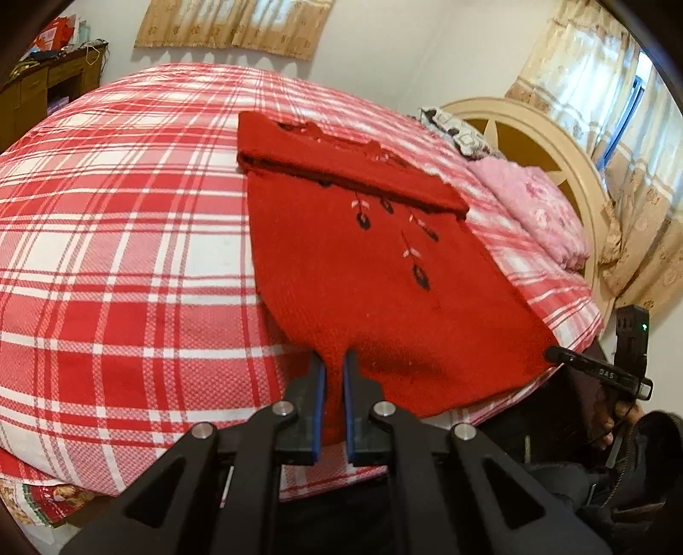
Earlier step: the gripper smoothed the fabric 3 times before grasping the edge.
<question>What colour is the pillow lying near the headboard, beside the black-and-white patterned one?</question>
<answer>The pillow is pink.</answer>
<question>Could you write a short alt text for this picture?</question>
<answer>A gripper grasps the edge of a garment laid on a plaid bed while another gripper holds it on the right.</answer>
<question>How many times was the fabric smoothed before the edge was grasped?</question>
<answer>3 times</answer>
<question>Note to self: check how much farther the red sweater @ (363, 265) is from the camera than the surface at (336, 485). [cm]</question>
<answer>Approx. 9.3 centimeters</answer>
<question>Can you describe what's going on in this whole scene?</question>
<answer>A red knitted garment is spread out on a bed with a checked cover, partly folded over at the far end. A black gripper in the foreground pinches its near edge, and a second, hand-held gripper is at the corner on the right. Patterned curtains, pillows and a curved headboard are in the background.</answer>
<question>how far away is the red-and-white plaid bedspread @ (127, 238) from the camera in this shot
[cm]</question>
<answer>Approx. 15.0 centimeters</answer>
